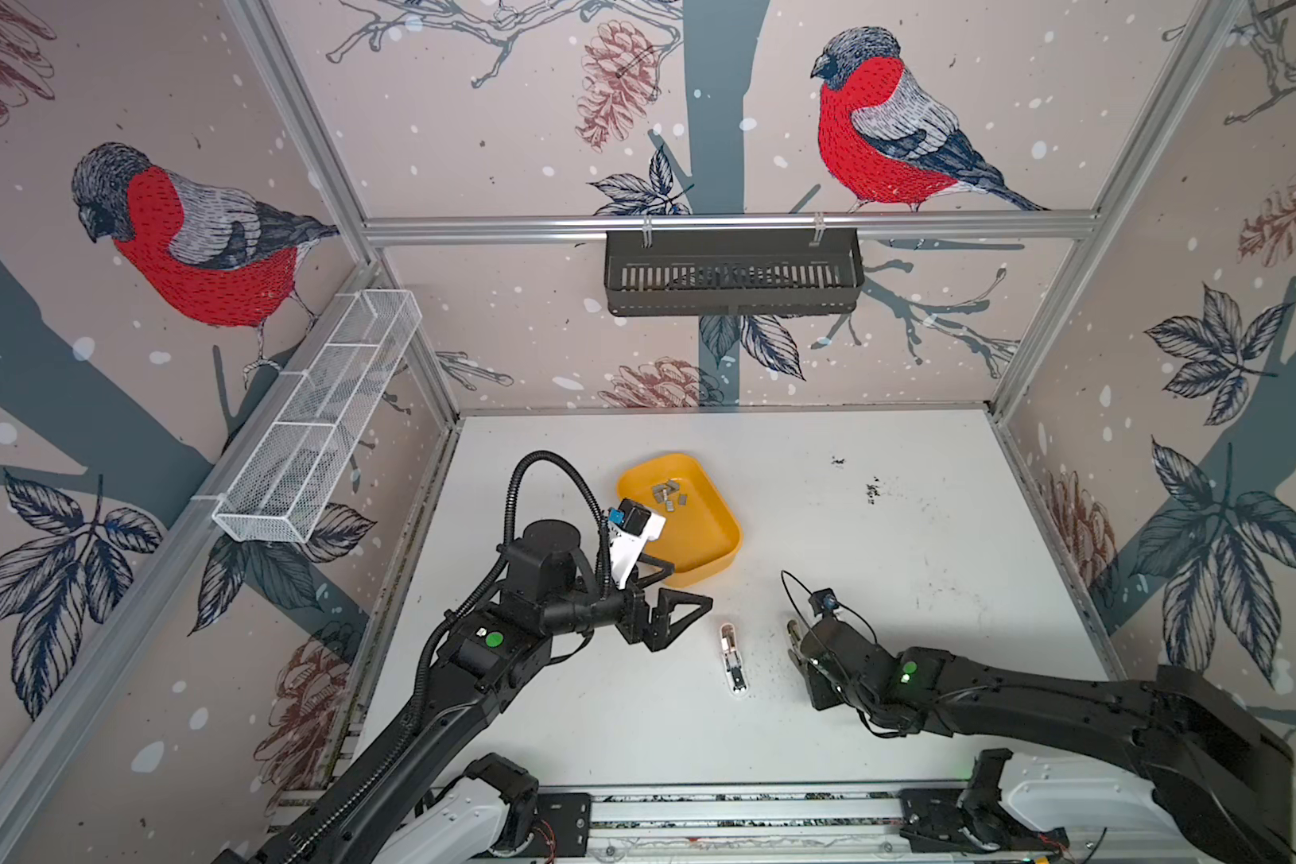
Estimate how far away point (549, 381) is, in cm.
123.2
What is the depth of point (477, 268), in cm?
103.1
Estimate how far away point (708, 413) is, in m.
1.281
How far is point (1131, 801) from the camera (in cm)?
49.9
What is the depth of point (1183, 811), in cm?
43.0
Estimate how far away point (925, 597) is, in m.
0.963
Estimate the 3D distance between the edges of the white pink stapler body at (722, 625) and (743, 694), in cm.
10.3
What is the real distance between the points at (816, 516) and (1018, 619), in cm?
36.0
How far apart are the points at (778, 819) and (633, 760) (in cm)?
21.0
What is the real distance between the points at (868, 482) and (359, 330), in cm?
92.2
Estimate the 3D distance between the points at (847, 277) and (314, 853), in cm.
94.1
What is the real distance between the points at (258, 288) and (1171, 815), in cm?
111.0
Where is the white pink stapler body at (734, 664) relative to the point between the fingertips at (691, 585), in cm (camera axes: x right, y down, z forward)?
6.3, 15.4, 16.1
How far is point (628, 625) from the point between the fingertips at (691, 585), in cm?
10.6
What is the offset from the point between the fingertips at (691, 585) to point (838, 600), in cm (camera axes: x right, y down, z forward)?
19.8, 3.7, 7.5
